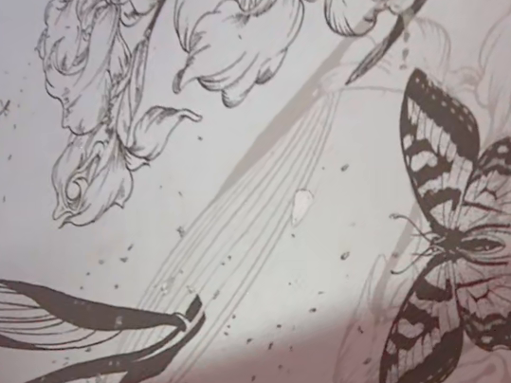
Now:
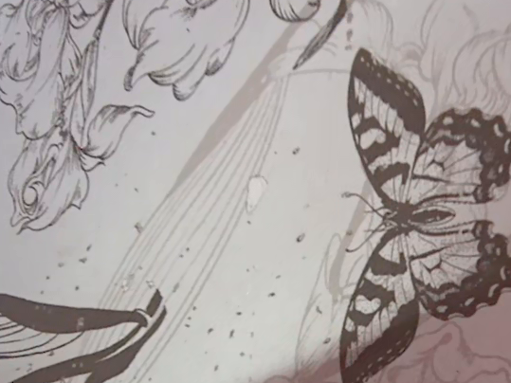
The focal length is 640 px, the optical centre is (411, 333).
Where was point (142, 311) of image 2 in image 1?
[181, 315]
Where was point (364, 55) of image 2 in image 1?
[419, 76]
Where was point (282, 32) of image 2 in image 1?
[335, 46]
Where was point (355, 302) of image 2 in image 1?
[398, 325]
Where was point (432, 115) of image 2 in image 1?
[487, 142]
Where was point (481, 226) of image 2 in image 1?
out of view
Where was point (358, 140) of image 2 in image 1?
[409, 162]
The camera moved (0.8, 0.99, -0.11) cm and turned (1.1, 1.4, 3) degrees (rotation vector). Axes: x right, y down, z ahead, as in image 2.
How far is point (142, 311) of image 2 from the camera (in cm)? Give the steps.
Match in image 1: (181, 315)
Lens distortion: small
Without the rotation = (181, 315) rotated by (-1.1, -1.4, -3) degrees = (163, 340)
Disparity in y = 340 - 311 = 29 px
Pixels from centre = 340 - 333 = 7 px
Depth = (focal length × move down - pixels from centre × move ahead) / disparity = (640 × 0.99 - 7 × (-0.11)) / 29 = (633.6 - (-0.77)) / 29 = 634.37 / 29 = 21.9 cm
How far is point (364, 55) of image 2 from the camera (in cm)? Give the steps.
Match in image 1: (419, 76)
Lens distortion: small, but non-square pixels can throw off triangulation
Estimated depth ≈ 18.5 cm
